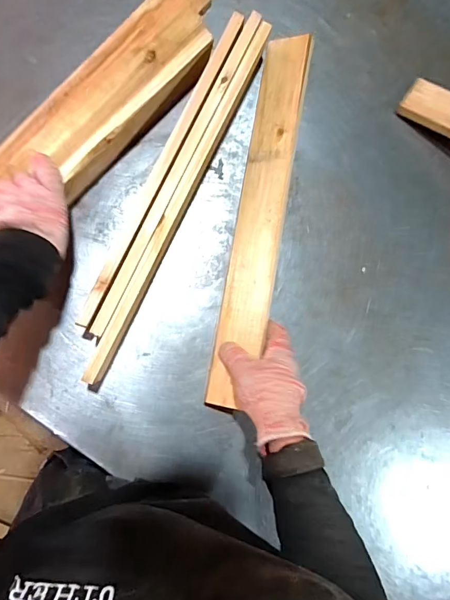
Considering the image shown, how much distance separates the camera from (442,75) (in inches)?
24.92

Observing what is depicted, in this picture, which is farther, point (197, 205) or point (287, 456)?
point (197, 205)

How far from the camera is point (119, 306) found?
473mm

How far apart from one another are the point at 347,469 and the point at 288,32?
59.2cm

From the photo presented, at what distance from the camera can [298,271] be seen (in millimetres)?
566

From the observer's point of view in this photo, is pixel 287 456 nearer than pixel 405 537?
Yes

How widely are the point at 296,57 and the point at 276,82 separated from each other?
4.0 centimetres

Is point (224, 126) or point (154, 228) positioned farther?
point (224, 126)

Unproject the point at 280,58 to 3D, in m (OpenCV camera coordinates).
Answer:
(0.074, -0.322, 0.558)

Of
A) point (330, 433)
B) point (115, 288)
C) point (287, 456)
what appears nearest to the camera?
point (287, 456)

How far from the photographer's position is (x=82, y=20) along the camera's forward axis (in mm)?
561

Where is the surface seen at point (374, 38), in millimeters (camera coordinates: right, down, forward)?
(214, -375, 602)

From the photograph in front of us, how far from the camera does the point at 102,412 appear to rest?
1.698 ft

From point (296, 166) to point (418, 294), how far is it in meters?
0.246

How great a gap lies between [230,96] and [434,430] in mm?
514

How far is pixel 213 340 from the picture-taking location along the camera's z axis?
538 millimetres

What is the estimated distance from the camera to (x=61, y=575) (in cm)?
18.2

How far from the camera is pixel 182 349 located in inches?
21.16

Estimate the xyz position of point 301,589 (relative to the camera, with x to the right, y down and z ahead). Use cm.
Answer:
(3.9, 14.9, 21.4)

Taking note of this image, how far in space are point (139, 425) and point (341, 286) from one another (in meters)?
0.322

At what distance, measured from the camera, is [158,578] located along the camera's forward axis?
18.8 centimetres

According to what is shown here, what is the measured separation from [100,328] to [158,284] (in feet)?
0.348

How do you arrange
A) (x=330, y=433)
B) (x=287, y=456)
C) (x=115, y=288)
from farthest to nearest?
(x=330, y=433) > (x=115, y=288) > (x=287, y=456)
